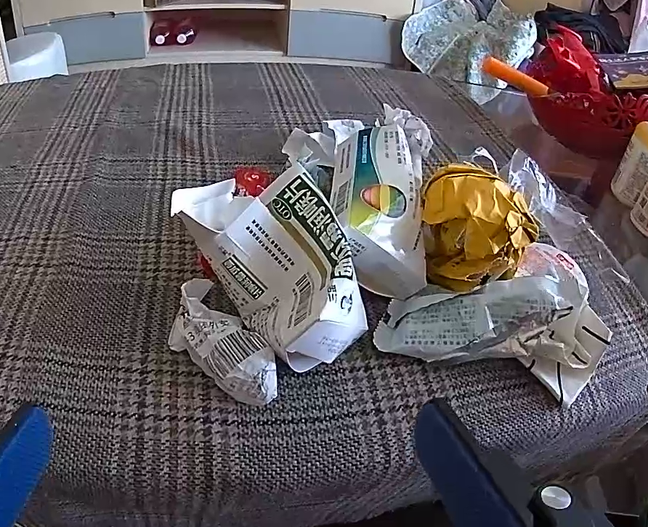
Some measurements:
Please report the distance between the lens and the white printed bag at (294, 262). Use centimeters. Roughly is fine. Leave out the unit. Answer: 23
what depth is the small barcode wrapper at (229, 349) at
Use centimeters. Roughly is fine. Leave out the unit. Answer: 21
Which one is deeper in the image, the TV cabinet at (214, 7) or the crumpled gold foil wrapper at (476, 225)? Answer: TV cabinet
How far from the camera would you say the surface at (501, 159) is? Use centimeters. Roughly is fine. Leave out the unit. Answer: 46
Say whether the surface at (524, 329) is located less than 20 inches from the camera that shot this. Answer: yes
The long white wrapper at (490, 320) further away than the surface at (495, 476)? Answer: yes
